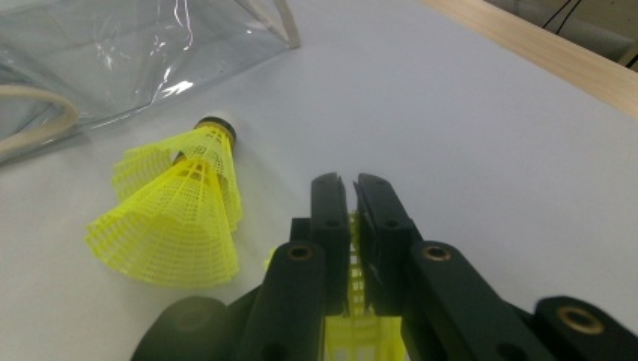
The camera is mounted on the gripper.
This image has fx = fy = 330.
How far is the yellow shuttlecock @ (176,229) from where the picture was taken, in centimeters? 18 centimeters
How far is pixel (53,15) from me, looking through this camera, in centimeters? 31 centimeters
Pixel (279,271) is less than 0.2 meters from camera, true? yes
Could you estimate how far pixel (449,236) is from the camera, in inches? 7 inches
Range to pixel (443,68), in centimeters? 28 centimeters
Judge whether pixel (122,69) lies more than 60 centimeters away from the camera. no
